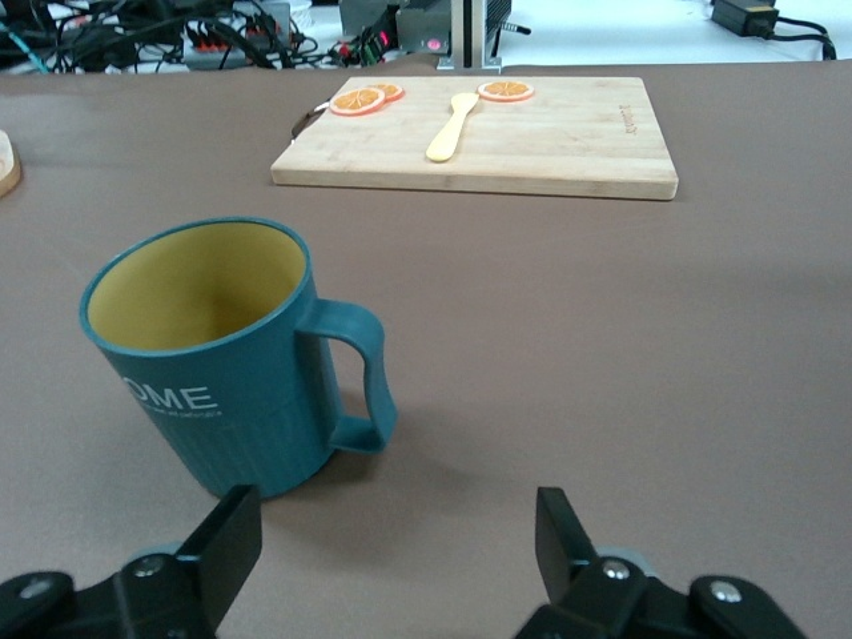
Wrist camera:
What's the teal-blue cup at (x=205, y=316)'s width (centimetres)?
Approx. 8cm
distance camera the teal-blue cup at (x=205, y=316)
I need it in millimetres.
Approx. 238mm
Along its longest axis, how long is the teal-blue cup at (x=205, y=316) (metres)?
Approx. 0.12m
